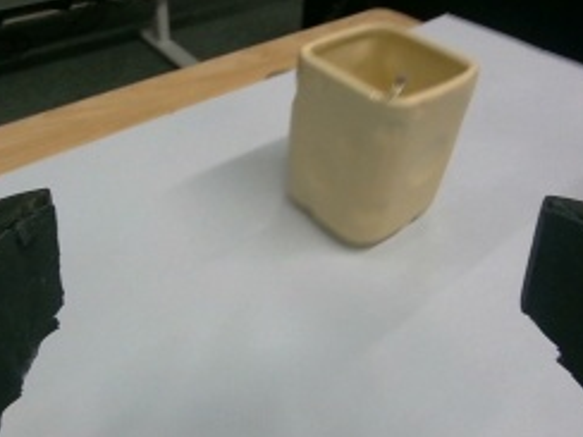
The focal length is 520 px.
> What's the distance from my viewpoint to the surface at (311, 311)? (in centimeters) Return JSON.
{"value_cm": 30.2}
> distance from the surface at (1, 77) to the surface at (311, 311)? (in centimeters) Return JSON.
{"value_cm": 176.2}
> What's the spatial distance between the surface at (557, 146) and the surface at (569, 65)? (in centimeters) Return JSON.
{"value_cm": 17.4}
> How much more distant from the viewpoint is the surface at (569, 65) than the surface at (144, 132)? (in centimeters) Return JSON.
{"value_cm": 15.7}
